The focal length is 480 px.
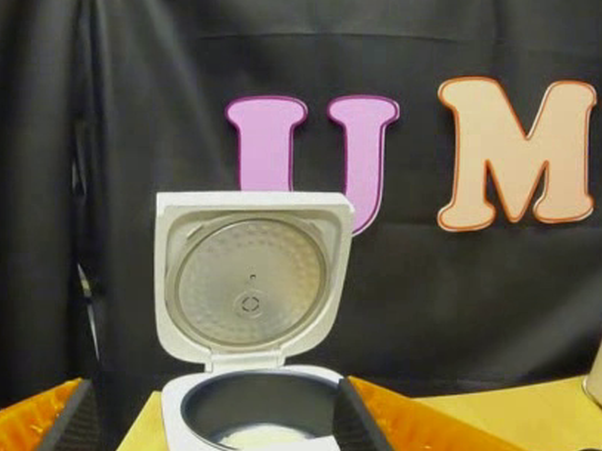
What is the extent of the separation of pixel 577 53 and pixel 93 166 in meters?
1.04

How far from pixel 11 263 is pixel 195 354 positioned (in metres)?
0.35

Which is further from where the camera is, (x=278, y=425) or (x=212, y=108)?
(x=212, y=108)

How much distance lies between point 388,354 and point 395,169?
16.35 inches

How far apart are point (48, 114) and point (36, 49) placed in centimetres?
13.6

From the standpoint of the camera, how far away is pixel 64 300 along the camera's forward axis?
0.74 meters

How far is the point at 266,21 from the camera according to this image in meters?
0.83

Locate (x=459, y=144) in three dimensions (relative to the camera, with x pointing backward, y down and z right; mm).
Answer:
(-850, -166, 304)

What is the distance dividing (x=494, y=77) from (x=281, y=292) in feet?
2.08

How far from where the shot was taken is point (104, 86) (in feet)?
2.65

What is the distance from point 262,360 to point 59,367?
39.2 centimetres

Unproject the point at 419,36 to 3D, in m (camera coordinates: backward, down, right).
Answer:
(-0.825, -0.403, 0.241)

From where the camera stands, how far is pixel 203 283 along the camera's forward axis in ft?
1.77

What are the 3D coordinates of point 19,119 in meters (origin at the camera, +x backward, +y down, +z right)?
(-0.647, -0.189, -0.452)

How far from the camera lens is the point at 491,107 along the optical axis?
0.84 metres

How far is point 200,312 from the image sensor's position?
55.5 cm

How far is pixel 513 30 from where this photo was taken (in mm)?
820

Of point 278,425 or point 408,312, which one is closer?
point 278,425

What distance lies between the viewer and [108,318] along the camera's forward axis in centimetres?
87.3

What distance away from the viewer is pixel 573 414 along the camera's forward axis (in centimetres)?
69.2

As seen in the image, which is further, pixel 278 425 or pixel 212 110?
pixel 212 110
